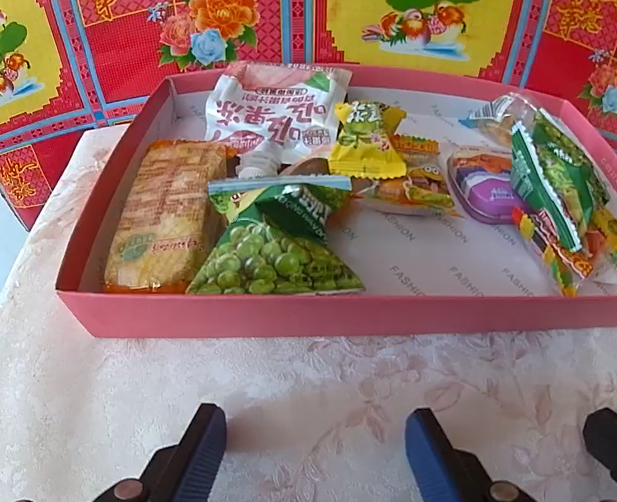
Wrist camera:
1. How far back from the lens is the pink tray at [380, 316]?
That's 12.2 cm.
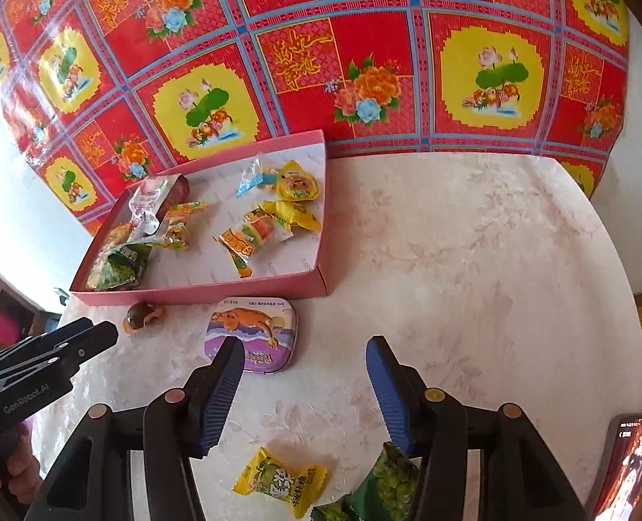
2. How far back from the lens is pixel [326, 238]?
That's 18.6 cm.
